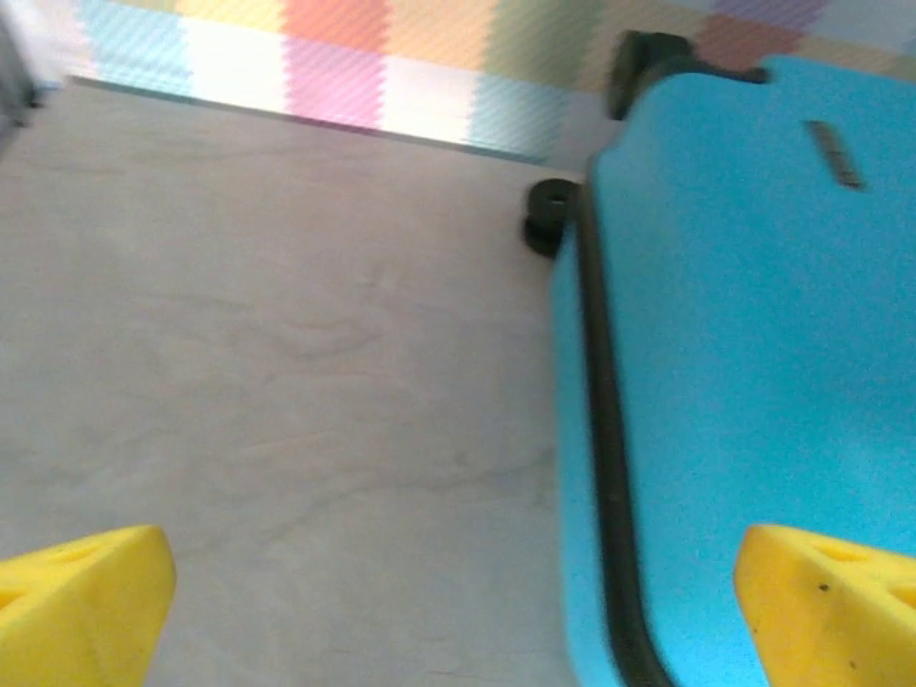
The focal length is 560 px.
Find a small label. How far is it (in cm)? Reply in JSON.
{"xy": [827, 142], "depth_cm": 28.7}
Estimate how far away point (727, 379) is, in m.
0.212
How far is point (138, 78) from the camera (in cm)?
52.4
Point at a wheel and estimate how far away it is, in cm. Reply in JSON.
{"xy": [551, 196], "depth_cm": 49.3}
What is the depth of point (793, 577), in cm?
7.9
